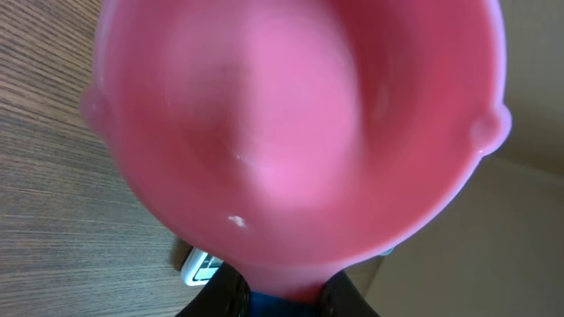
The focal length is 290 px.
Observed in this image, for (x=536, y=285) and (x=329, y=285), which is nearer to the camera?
(x=329, y=285)

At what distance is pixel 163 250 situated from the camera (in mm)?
230

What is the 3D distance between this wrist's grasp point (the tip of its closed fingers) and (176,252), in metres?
0.177

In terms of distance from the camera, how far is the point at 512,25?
0.443 m

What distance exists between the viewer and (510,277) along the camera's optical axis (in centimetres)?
77.8

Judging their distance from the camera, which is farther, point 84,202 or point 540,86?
point 540,86

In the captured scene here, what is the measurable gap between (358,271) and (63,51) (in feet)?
2.601

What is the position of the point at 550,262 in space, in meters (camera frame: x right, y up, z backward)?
(0.707, -0.273, -0.748)

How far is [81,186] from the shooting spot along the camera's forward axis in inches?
6.54

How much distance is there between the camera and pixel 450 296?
831 mm

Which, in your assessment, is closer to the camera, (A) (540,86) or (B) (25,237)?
(B) (25,237)

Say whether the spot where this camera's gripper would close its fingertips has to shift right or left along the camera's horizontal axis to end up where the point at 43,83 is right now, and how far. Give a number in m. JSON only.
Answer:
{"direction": "left", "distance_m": 0.115}

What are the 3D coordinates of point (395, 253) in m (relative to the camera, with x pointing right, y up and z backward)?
(0.376, -0.312, -0.947)

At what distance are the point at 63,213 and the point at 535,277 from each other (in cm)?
103.4

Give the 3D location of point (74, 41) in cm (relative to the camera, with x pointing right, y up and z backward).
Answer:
(-10.3, 5.8, -14.0)

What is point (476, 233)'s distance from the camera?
0.850m

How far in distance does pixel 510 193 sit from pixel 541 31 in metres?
0.591

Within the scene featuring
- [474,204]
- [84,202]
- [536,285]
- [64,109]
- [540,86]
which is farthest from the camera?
[474,204]

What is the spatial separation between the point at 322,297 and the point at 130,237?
18.0 centimetres

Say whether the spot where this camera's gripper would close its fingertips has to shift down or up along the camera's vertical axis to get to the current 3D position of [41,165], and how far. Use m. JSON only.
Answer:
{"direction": "up", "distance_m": 0.030}

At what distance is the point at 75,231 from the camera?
0.173m

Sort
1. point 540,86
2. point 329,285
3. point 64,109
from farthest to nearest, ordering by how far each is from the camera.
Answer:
point 540,86 → point 64,109 → point 329,285

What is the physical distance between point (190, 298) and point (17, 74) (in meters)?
0.230

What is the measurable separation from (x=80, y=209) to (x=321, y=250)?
15.9cm

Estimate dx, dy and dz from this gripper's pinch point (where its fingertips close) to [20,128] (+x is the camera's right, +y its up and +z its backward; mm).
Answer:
(-125, 49, -41)

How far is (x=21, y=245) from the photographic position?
6.08 inches

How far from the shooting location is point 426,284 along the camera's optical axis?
870 millimetres
